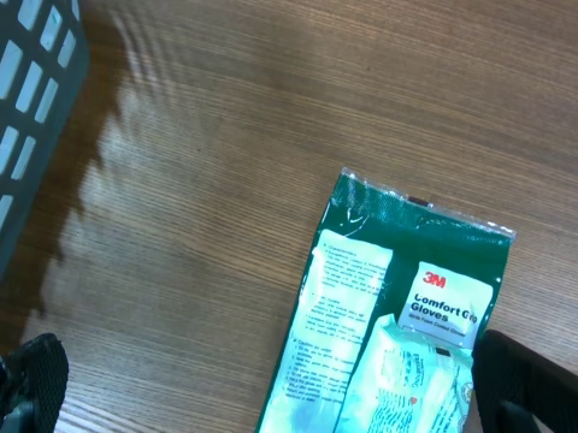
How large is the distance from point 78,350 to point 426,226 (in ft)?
0.85

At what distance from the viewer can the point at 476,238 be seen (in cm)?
28.8

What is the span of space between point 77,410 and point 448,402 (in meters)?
0.25

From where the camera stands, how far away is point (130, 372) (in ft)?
0.88

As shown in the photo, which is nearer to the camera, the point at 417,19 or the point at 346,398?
the point at 346,398

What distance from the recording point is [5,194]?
0.22 meters

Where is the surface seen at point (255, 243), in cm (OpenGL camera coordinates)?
(-2.4, -1.9, -28.0)

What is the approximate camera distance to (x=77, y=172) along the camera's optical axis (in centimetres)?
27.2

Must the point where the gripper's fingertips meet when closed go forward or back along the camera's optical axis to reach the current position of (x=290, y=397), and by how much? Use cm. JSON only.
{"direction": "forward", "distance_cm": 16.6}

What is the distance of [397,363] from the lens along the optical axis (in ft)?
0.80

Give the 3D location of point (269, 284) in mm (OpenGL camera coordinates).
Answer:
(-15, -49, -279)

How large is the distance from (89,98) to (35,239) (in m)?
0.11

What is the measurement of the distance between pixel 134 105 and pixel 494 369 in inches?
10.75

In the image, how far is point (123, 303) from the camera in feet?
0.88

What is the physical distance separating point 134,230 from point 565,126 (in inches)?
13.09

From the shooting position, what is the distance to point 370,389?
0.832 feet

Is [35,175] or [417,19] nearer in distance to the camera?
[35,175]

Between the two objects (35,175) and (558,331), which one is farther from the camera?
(558,331)

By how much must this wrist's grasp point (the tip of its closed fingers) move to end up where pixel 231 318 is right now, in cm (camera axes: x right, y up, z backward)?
(-3.5, -3.8, -18.0)

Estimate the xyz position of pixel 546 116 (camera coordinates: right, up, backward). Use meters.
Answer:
(0.196, 0.077, -0.306)

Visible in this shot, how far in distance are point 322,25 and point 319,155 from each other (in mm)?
99

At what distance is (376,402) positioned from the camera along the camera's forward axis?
244mm

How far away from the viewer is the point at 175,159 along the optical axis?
279 mm

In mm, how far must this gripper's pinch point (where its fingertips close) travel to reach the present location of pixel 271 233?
188

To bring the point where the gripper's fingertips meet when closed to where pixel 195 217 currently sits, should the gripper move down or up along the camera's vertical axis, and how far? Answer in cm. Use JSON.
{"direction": "up", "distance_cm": 3.4}
